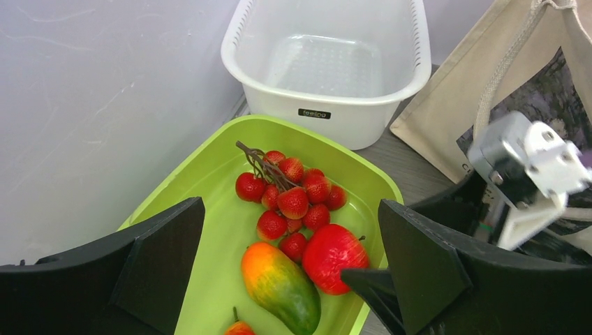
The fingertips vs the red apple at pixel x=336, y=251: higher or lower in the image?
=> higher
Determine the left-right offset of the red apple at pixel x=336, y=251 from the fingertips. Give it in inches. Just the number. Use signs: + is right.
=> 1.9
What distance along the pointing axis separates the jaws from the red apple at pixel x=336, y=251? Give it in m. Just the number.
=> 0.064
